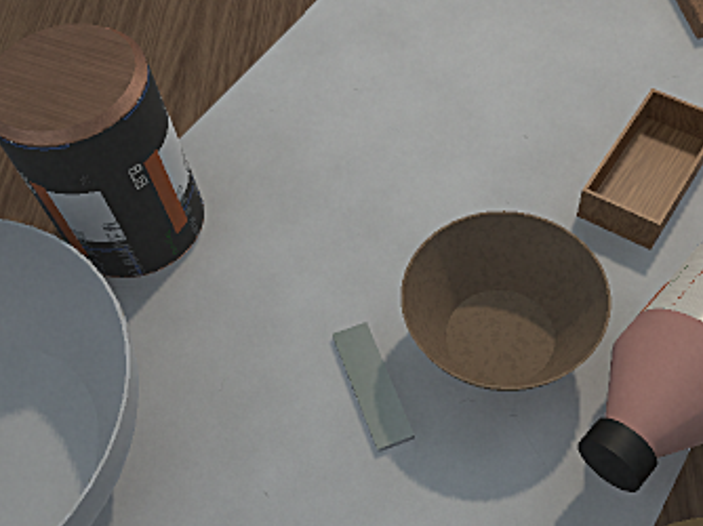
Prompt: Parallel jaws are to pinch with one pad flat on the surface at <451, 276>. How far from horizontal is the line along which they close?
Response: roughly 29 degrees

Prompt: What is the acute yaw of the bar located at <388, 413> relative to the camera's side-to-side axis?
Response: roughly 71 degrees

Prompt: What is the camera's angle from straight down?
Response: roughly 35 degrees

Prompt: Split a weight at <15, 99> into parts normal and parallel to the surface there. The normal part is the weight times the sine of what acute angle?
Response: roughly 90 degrees

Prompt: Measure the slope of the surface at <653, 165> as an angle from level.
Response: roughly 0 degrees

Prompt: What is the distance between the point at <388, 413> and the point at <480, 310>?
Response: roughly 7.2 cm

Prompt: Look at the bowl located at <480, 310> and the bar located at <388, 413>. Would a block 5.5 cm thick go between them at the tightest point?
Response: no

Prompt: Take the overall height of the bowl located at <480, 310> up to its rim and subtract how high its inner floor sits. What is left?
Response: roughly 3.9 cm

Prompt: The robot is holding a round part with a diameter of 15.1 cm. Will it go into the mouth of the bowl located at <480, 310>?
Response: no

